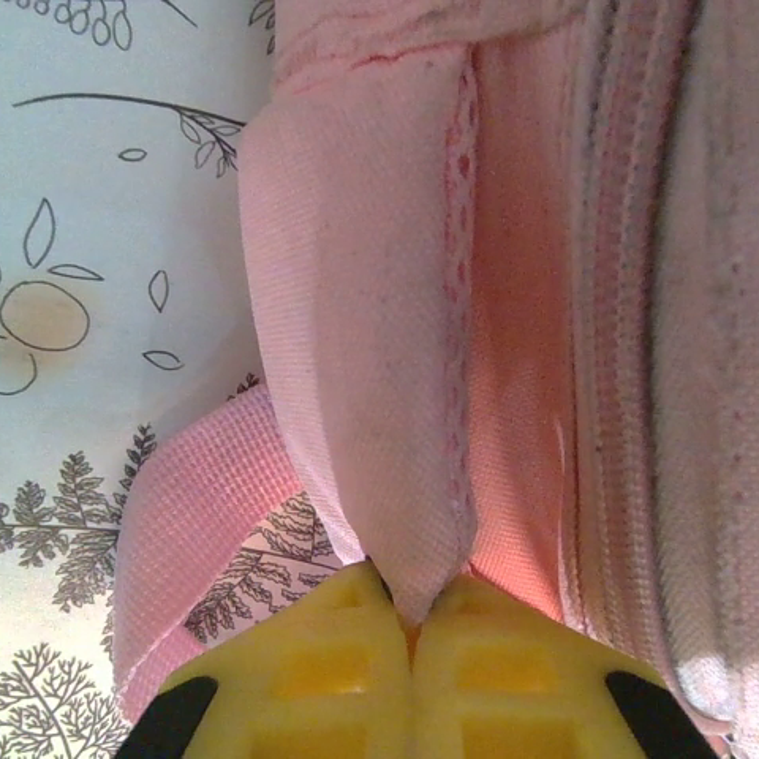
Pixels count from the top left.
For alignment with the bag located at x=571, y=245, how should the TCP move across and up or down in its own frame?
2 centimetres to the right, 5 centimetres up
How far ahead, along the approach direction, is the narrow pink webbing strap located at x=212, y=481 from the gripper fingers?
approximately 2 centimetres
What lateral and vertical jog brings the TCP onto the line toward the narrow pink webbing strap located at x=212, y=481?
4 centimetres to the left / 1 centimetre up
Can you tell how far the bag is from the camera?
approximately 8 centimetres
